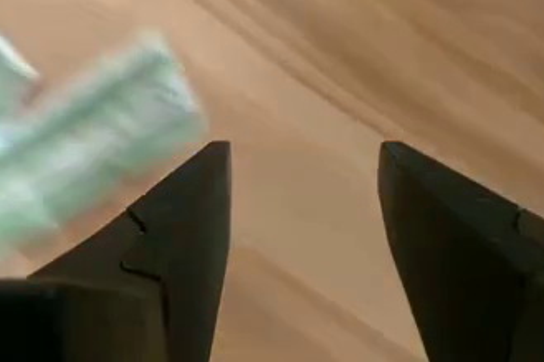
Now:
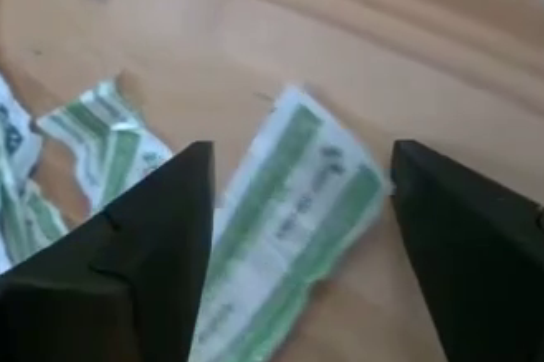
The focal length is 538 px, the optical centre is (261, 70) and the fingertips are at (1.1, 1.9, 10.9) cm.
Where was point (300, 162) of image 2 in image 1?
[141, 86]
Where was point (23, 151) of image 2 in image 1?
out of view
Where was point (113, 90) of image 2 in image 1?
out of view
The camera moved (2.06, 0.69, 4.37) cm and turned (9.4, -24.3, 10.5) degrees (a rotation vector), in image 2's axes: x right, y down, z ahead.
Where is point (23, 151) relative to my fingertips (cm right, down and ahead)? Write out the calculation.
In image 1: out of view, so can't triangulate
Depth ≈ 18.0 cm
Right of the camera = (x − centre x) × depth ÷ focal length = (23 − 261) × 18.0 ÷ 538 = -8.0 cm
Down from the camera = (y − centre y) × depth ÷ focal length = (151 − 70) × 18.0 ÷ 538 = 2.7 cm
From the fingertips = (right, down, depth) − fingertips = (-8.0, 2.7, 18.0) − (1.1, 1.9, 10.9) = (-9.1, 0.8, 7.1) cm
Between the fingers? no
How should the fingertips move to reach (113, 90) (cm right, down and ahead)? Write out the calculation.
In image 1: out of view, so can't triangulate
Depth ≈ 15.7 cm
Right of the camera = (x − centre x) × depth ÷ focal length = (113 − 261) × 15.7 ÷ 538 = -4.3 cm
Down from the camera = (y − centre y) × depth ÷ focal length = (90 − 70) × 15.7 ÷ 538 = 0.6 cm
From the fingertips = (right, down, depth) − fingertips = (-4.3, 0.6, 15.7) − (1.1, 1.9, 10.9) = (-5.4, -1.3, 4.8) cm
Between the fingers? no
